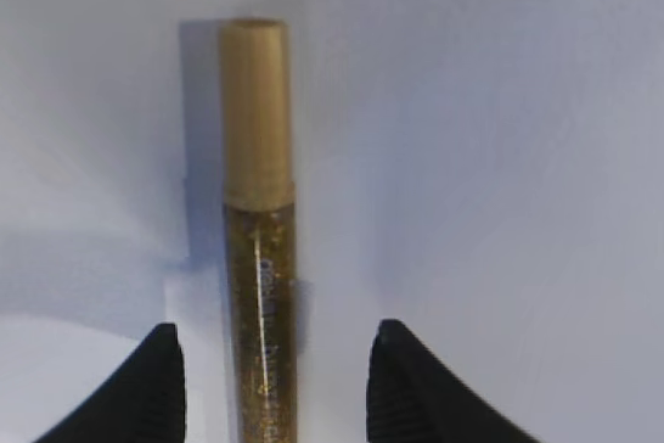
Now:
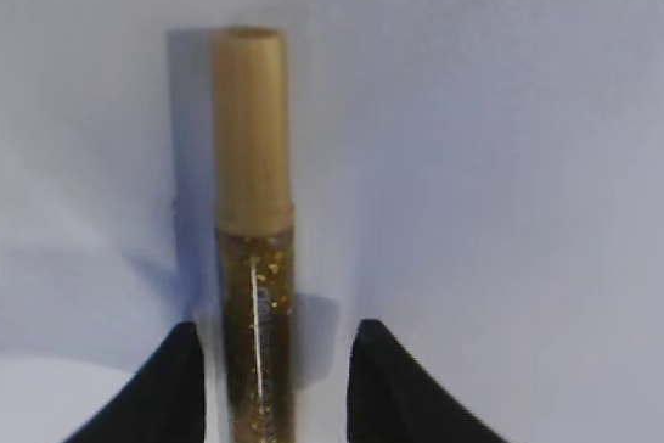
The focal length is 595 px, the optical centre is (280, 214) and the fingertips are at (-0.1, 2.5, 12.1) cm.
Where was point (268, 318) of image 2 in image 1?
[271, 287]
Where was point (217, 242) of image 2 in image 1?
[224, 218]
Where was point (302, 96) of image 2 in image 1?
[304, 83]
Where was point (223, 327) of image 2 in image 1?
[229, 297]
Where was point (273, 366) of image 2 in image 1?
[275, 334]
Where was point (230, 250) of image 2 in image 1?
[236, 223]
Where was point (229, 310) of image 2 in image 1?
[234, 281]
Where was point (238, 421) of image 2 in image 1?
[245, 386]
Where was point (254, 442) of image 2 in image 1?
[259, 406]
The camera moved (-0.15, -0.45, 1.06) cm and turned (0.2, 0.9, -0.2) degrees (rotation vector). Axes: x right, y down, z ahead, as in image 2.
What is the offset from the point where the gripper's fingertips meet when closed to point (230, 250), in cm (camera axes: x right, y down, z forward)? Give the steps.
Same point in image 1: (236, 223)
Lens distortion: small
With the camera's turn undone = (236, 223) rotated by (-0.2, -0.9, 0.2) degrees = (227, 225)
Parallax in y = 225 - 250 = -25 px
Pixels from centre = 225 - 214 = 11 px
Depth = (focal length * move down - pixels from centre * move ahead) / parallax = (595 * (-0.45) - 11 * 1.06) / (-25) = (-267.75 - 11.66) / (-25) = -279.41 / (-25) = 11.2 cm
Right of the camera = (x - centre x) * depth / focal length = (230 - 280) * 11.2 / 595 = -0.9 cm
Down from the camera = (y - centre y) * depth / focal length = (250 - 214) * 11.2 / 595 = 0.7 cm
Offset = (right, down, depth) - fingertips = (-0.9, 0.7, 11.2) - (-0.1, 2.5, 12.1) = (-0.8, -1.8, -0.9) cm
Would closing now pinch that exact spot? no
